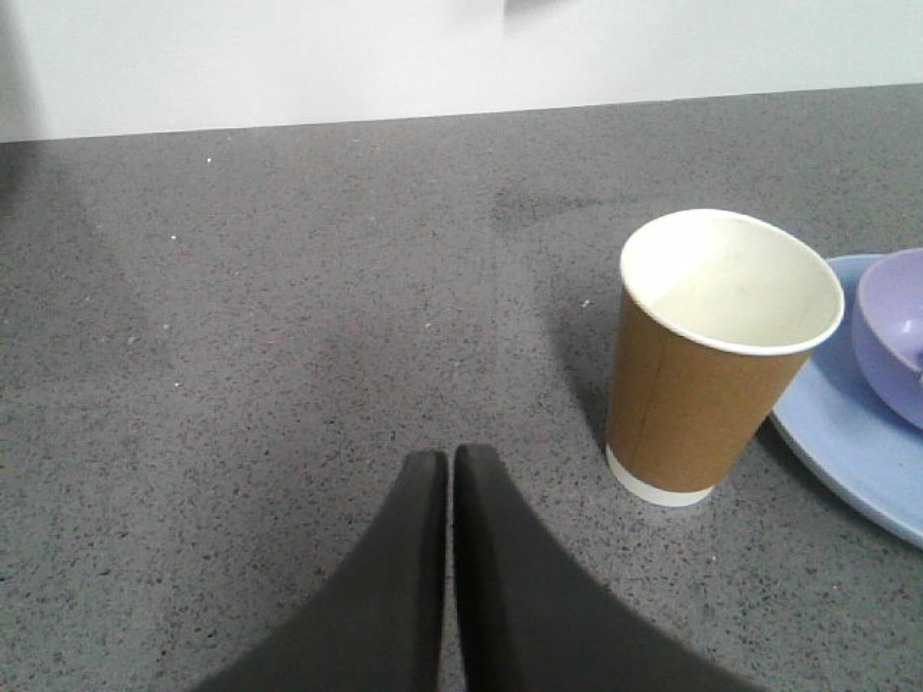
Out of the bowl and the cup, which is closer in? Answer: The cup.
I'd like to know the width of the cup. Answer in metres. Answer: About 0.078 meters.
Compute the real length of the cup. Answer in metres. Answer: About 0.136 meters.
